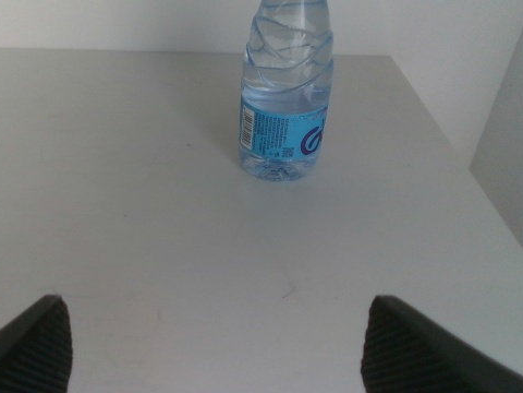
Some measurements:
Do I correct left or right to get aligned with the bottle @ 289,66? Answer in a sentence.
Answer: For alignment with the bottle @ 289,66, the direction of travel is right.
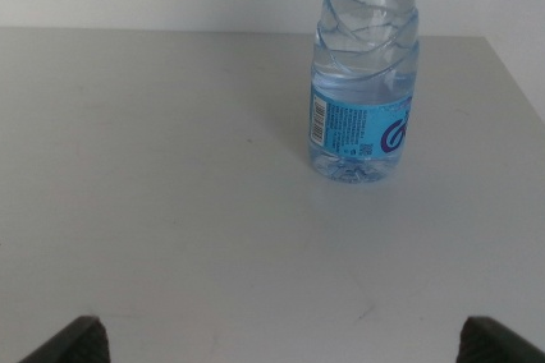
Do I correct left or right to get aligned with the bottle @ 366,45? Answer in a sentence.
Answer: For alignment with the bottle @ 366,45, the direction of travel is right.
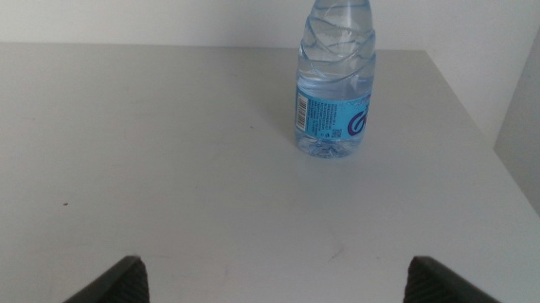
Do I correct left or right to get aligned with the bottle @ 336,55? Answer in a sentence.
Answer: For alignment with the bottle @ 336,55, the direction of travel is right.
